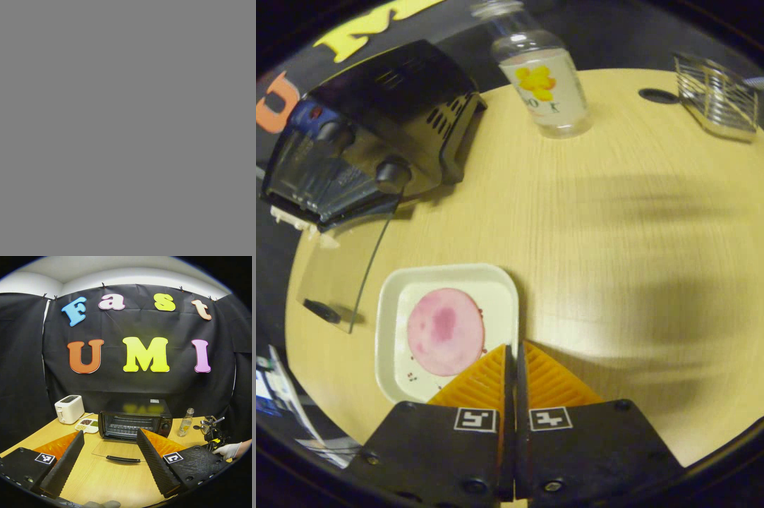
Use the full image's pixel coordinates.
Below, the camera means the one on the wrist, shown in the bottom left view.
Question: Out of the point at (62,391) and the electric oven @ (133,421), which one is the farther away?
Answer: the point at (62,391)

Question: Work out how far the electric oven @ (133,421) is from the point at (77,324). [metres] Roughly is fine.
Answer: approximately 0.90 m

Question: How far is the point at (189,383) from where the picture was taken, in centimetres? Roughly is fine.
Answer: approximately 71 cm

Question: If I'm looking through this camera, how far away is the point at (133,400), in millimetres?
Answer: approximately 585 mm

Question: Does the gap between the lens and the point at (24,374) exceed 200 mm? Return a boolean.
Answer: true

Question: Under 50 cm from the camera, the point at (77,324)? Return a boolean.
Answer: false

